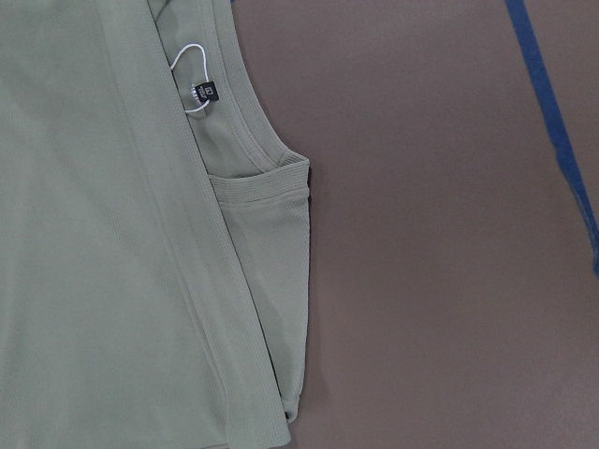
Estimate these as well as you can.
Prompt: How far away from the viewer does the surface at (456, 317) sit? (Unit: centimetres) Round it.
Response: 28 centimetres.

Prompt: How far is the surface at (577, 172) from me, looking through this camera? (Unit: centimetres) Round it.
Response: 26 centimetres.

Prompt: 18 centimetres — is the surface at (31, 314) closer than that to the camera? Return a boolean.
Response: False

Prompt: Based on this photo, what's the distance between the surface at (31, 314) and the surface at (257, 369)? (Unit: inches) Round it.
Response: 8 inches.

